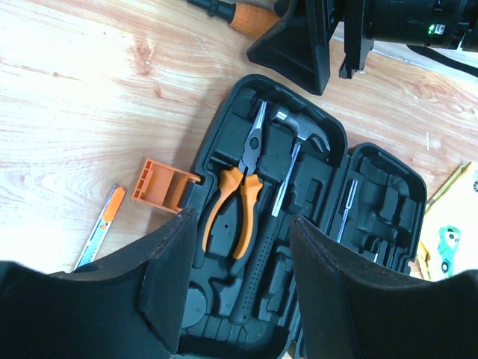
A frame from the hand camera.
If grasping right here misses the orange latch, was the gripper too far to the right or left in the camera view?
Right
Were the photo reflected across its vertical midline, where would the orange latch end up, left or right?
Right
